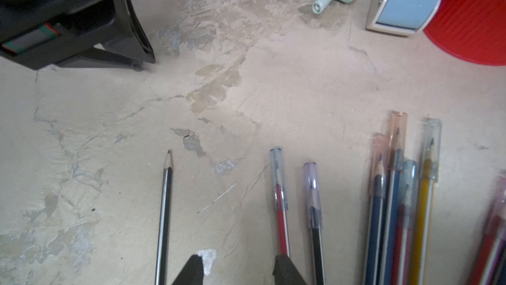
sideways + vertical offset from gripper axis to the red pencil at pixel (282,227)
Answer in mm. right 32 mm / down 21 mm
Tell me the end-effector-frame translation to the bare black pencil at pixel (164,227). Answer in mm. left 63 mm / down 30 mm / forward 56 mm
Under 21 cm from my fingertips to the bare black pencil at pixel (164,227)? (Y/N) Y
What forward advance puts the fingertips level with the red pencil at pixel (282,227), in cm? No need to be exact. 5 cm
